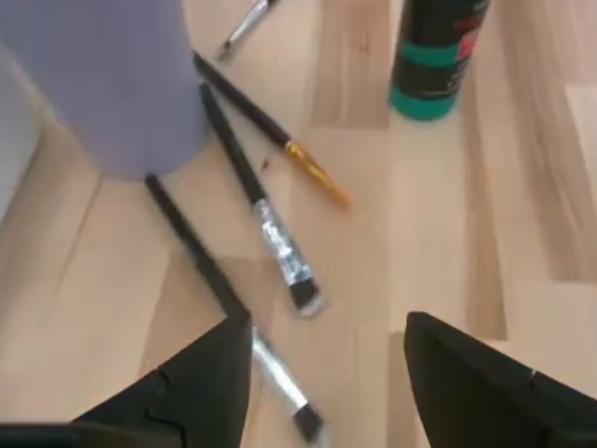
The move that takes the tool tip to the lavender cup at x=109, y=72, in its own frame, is 75 millimetres left, 58 millimetres up and 72 millimetres forward.
